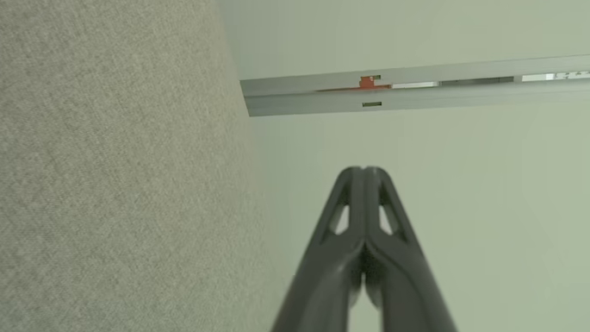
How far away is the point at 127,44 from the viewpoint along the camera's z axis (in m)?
0.25

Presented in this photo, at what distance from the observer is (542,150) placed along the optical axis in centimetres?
73.3

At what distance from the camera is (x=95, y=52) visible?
0.22 meters

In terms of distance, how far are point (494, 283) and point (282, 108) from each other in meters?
0.64

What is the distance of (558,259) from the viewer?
0.86 meters

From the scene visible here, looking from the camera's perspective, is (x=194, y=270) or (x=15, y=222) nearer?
(x=15, y=222)

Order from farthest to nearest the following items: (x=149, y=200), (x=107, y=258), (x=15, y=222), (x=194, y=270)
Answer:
1. (x=194, y=270)
2. (x=149, y=200)
3. (x=107, y=258)
4. (x=15, y=222)

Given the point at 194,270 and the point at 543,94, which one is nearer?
the point at 194,270

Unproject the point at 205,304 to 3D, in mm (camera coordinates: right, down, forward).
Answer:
(-65, 102, 320)

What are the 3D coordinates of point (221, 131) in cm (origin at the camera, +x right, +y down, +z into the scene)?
(-6.1, -3.0, 36.6)

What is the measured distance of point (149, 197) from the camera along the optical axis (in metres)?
0.26

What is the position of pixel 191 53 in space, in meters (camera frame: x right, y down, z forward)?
(-0.076, -0.085, 0.322)

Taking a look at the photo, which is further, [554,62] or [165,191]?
[554,62]

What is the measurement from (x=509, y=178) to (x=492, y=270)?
25.6 cm

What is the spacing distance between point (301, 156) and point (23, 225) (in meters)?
0.66

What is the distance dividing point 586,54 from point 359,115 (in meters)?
0.39

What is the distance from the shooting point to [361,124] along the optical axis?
768 mm

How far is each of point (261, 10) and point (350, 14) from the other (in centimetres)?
14.6

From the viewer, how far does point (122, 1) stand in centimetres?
24.5

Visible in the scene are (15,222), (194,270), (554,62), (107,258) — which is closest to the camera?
(15,222)

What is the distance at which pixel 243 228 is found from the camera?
0.40 m

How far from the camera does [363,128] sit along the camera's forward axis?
2.530 ft

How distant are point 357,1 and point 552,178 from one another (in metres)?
0.51
